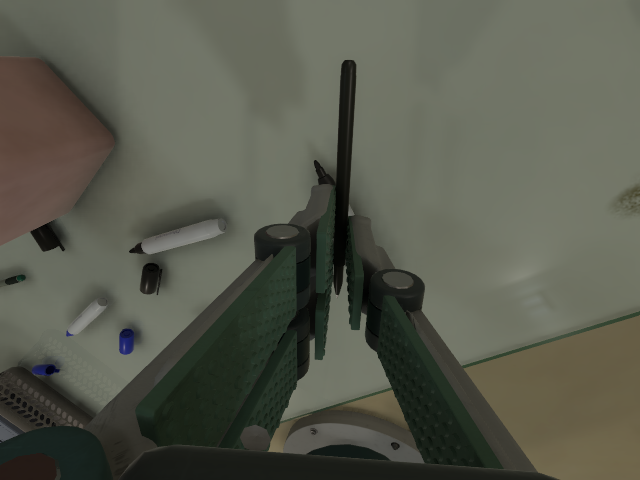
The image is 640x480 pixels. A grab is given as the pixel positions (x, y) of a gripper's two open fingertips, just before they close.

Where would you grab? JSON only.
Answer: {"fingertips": [[168, 217], [188, 251]]}

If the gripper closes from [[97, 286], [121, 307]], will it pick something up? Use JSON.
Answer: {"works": false, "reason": "off_balance"}

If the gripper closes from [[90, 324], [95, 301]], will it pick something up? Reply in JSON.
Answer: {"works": false, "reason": "too_narrow"}

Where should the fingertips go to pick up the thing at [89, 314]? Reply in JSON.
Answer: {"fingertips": [[78, 305], [101, 325]]}

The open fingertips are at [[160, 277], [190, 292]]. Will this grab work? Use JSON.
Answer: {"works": false, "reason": "finger_hits_object"}

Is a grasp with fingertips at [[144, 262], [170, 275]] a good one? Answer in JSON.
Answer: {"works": true}

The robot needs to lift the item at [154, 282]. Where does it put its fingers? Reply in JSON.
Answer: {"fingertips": [[133, 261], [179, 285]]}

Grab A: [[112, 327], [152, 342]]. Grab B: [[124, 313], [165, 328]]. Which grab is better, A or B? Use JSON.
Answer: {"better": "A", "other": "misses"}

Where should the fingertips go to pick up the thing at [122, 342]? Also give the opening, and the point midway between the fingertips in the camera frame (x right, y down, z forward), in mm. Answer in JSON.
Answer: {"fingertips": [[113, 329], [152, 344]], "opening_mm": 58, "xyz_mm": [-241, 125, 434]}

